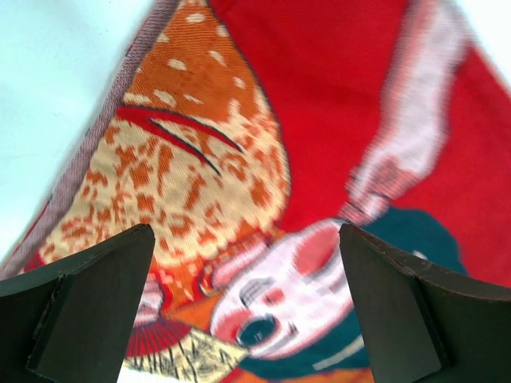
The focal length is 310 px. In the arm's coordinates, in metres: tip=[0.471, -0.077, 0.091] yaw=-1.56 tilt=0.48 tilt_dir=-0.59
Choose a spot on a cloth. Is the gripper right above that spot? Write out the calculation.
Cloth: at (270, 124)
Where the gripper would land: (220, 176)
Offset right in the picture ≈ 0.032 m
Offset up in the picture ≈ 0.033 m
Picture right, in the arm's axes = (cos(yaw), sin(yaw)) = (cos(-1.56), sin(-1.56)) = (0.011, -1.000)
Picture up, in the arm's axes = (-sin(yaw), cos(yaw)) = (1.000, 0.011)
Move = offset right · picture right + offset up · picture up = 0.032 · (0.011, -1.000) + 0.033 · (1.000, 0.011) = (0.033, -0.032) m
New position = tip + move = (0.471, -0.077) + (0.033, -0.032) = (0.504, -0.109) m
Length of the move = √(0.033² + (-0.032)²) = 0.046 m
Lined up (within 0.02 m)? 0.046 ≥ 0.02, so no
